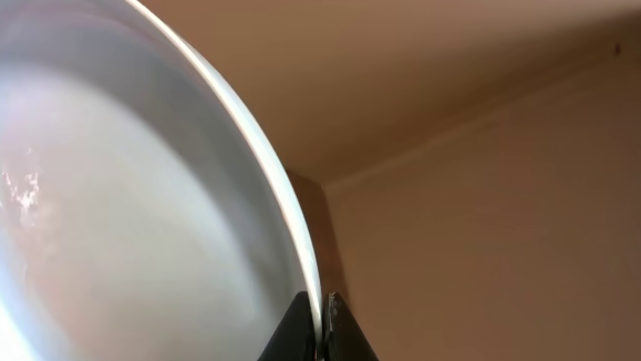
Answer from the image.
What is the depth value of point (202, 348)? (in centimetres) about 12.2 centimetres
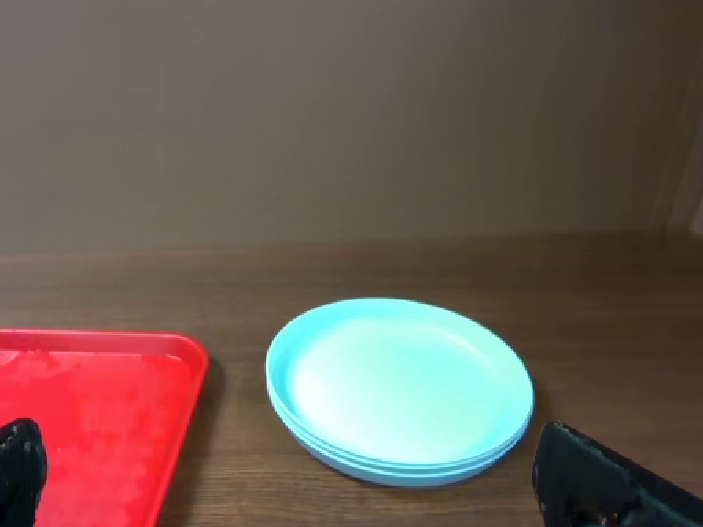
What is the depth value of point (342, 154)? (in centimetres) about 59.3 centimetres
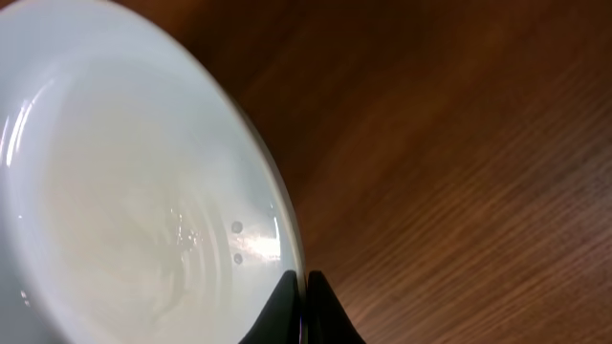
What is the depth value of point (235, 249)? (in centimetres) about 10.0 centimetres
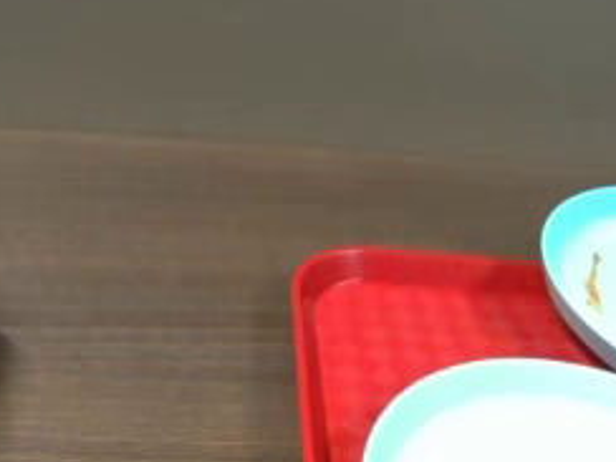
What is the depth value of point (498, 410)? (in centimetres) about 37.4 centimetres
